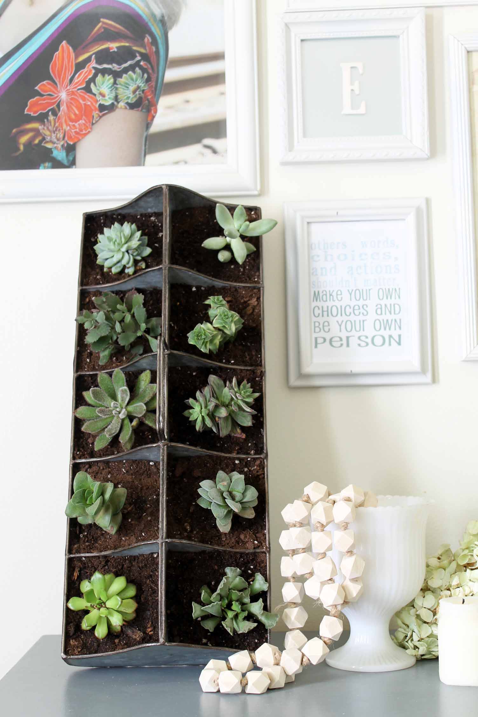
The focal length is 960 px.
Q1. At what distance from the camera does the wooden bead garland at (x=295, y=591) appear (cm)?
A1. 99.0

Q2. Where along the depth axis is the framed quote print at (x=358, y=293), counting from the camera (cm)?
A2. 117.7

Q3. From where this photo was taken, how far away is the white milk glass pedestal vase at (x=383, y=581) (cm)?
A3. 98.2

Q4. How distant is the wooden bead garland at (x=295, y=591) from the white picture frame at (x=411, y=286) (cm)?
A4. 40.5

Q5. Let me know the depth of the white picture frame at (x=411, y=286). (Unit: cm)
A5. 117.4

